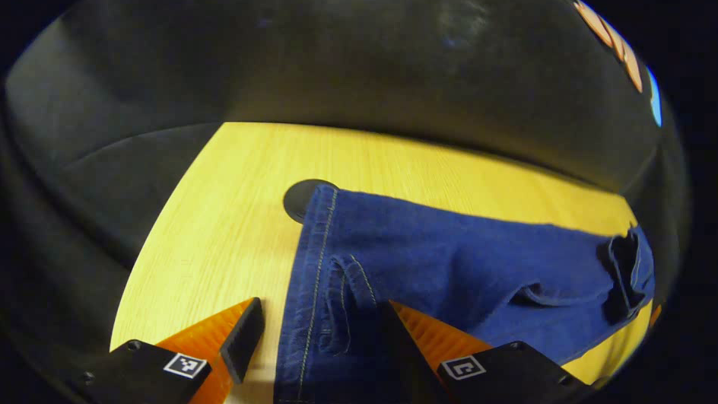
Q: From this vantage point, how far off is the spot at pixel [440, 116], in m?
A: 0.284
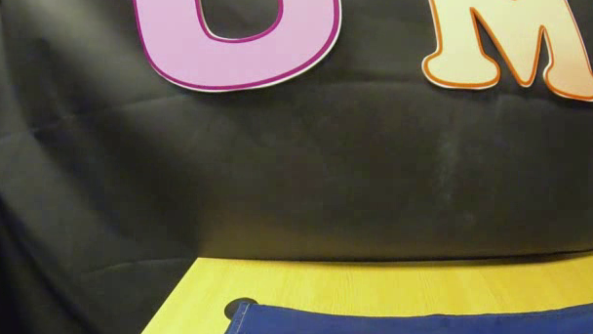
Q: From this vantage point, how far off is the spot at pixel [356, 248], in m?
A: 0.464
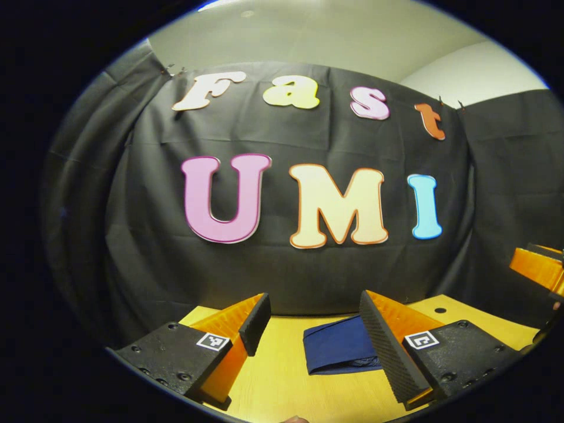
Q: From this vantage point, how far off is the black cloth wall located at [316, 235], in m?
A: 0.426
